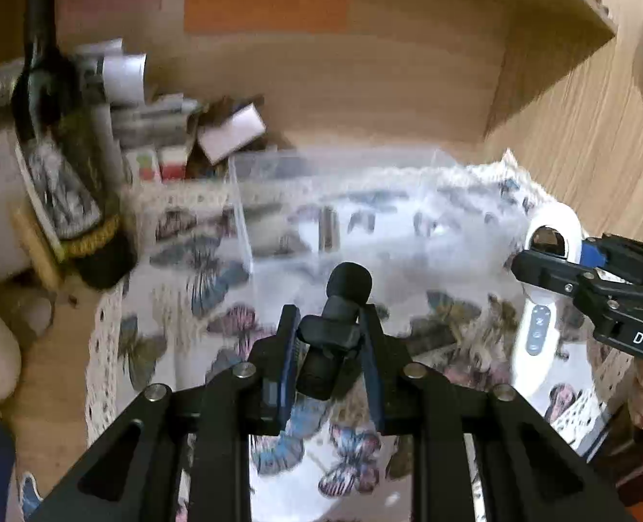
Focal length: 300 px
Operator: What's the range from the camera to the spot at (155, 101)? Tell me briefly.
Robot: Close to 232 millimetres.
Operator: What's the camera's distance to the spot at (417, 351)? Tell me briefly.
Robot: About 218 millimetres.
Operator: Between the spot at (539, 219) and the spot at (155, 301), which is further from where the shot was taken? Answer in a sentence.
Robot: The spot at (155, 301) is further away.
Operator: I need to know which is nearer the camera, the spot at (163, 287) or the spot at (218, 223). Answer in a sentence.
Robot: The spot at (163, 287) is closer to the camera.
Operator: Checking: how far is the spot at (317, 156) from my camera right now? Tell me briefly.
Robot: About 306 millimetres.
